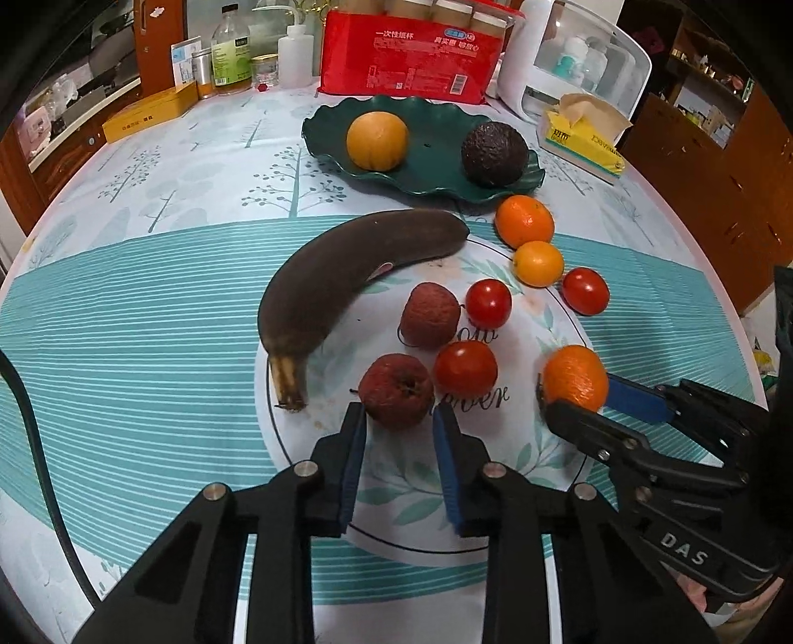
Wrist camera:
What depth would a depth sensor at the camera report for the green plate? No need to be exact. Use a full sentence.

By my estimate, the green plate is 24 cm from the camera.

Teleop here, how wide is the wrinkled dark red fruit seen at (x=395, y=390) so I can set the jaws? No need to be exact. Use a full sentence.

Width-wise, the wrinkled dark red fruit seen at (x=395, y=390) comes in at 3 cm.

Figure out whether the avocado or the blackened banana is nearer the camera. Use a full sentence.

The blackened banana and the avocado differ in depth, and the closer of them is the blackened banana.

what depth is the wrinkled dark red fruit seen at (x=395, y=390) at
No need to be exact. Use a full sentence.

The wrinkled dark red fruit seen at (x=395, y=390) lies at roughly 12 cm from the camera.

